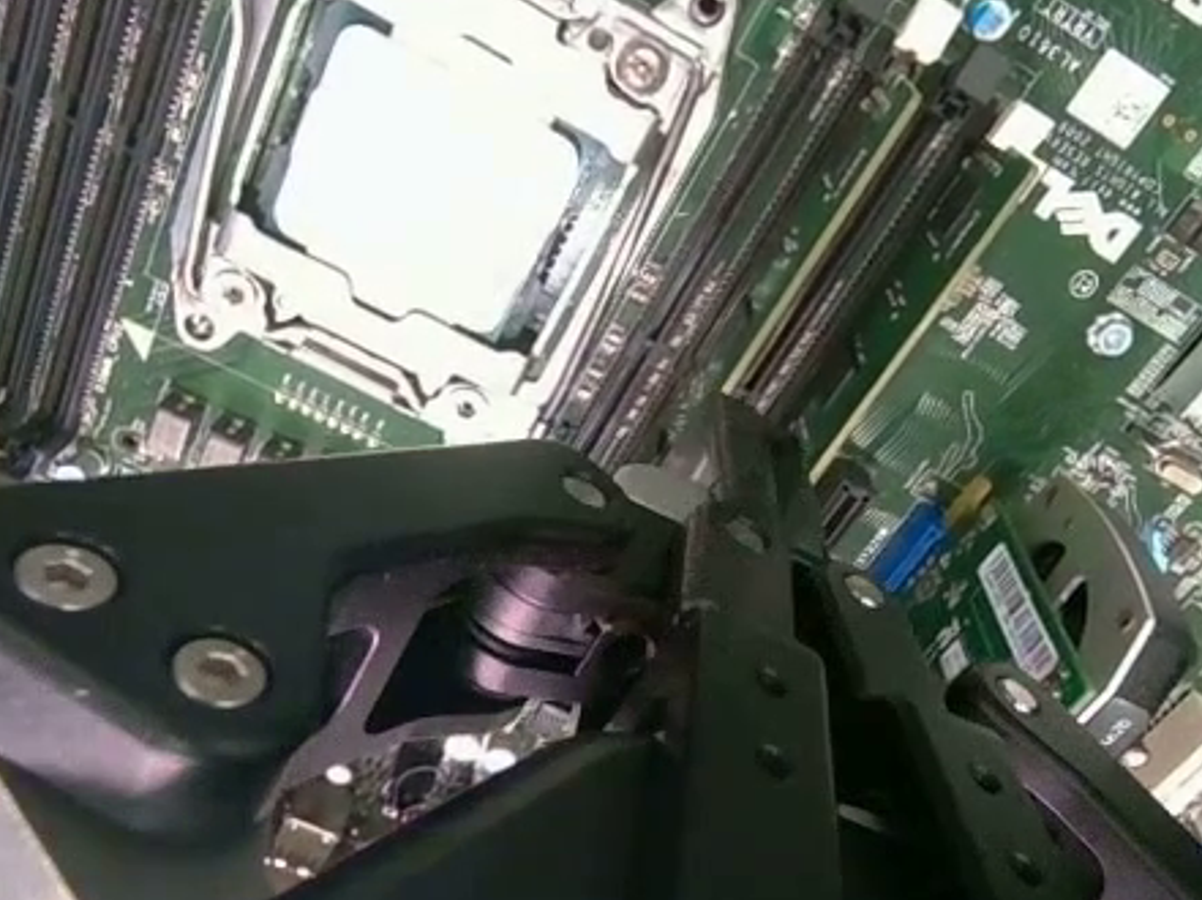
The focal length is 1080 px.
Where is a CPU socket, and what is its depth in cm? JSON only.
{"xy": [453, 145], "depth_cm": 17.9}
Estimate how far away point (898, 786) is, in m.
0.100
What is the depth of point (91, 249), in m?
0.196
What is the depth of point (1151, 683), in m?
0.155
